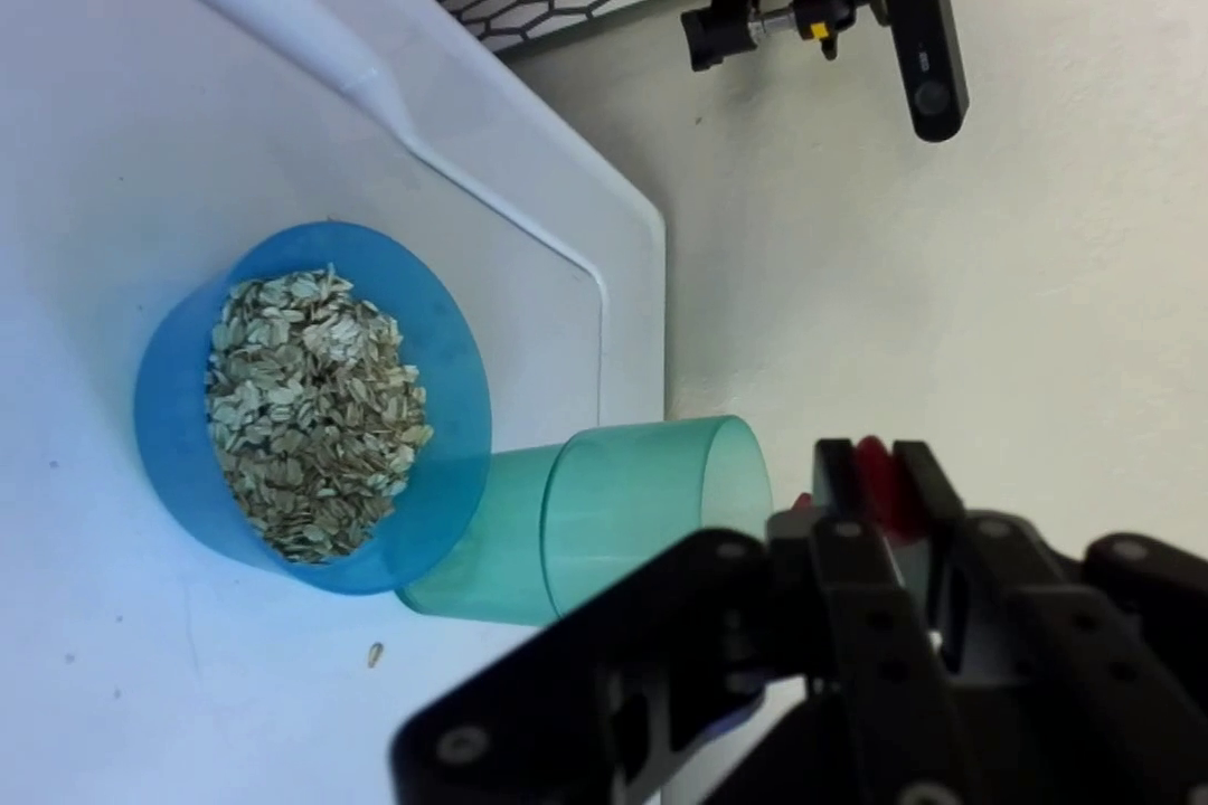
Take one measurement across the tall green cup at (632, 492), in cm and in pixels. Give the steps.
Real size ≈ 14.6 cm
Endpoints: (403, 588), (756, 441)
Size in the image = √((756 - 403)² + (588 - 441)²) = 382 px
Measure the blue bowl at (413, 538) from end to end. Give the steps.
Real size ≈ 11.5 cm
Endpoints: (218, 279), (431, 567)
Size in the image = √((431 - 218)² + (567 - 279)²) = 358 px
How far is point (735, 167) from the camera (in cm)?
67.7
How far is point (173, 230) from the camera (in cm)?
25.7
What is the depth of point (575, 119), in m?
0.74
